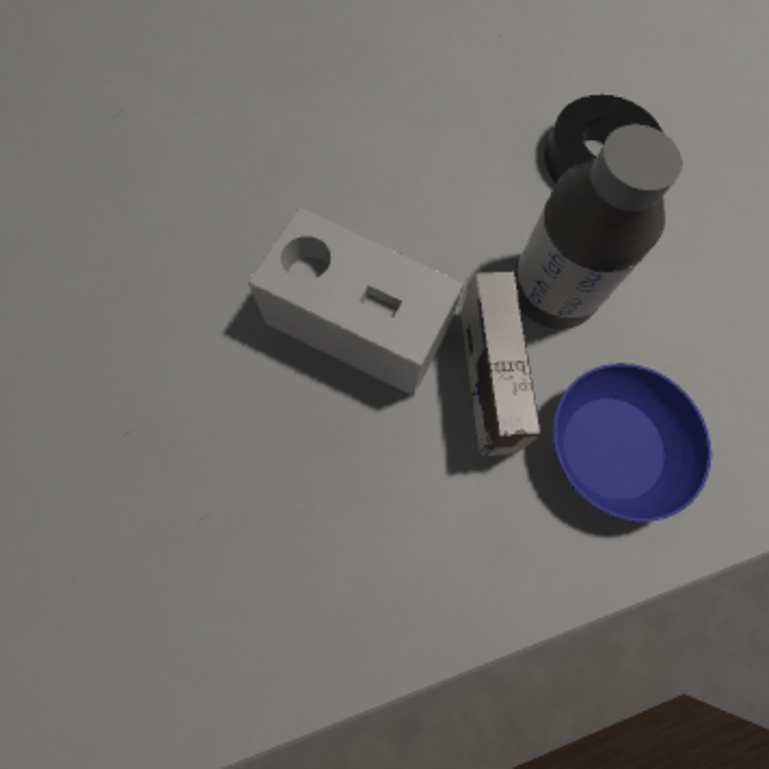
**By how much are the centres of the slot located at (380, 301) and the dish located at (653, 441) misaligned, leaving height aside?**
Approximately 0.13 m.

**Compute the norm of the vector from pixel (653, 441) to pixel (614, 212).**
Approximately 0.12 m.

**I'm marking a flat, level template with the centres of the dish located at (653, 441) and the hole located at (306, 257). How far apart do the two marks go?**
Approximately 0.17 m.

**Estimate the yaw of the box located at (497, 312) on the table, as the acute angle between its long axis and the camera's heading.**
Approximately 8 degrees.

